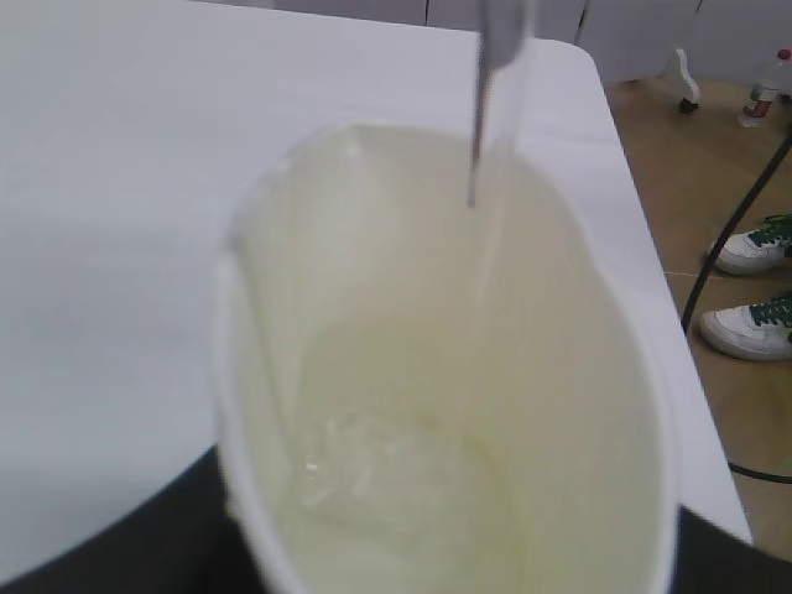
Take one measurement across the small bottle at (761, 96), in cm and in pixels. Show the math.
Actual span ≈ 23.2 cm
Endpoints: (747, 126), (785, 50)
Span in pixels = √((785 − 747)² + (126 − 50)²) = 85 px
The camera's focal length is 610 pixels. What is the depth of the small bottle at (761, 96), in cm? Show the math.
Distance from the camera = focal length × actual span ÷ span in pixels = 610 × 23.2 ÷ 85 = 166.5 cm
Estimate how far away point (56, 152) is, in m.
0.318
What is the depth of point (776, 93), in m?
1.754
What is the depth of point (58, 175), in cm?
30.7
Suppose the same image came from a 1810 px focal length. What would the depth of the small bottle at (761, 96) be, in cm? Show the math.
Distance from the camera = focal length × actual span ÷ span in pixels = 1810 × 23.2 ÷ 85 = 494.0 cm
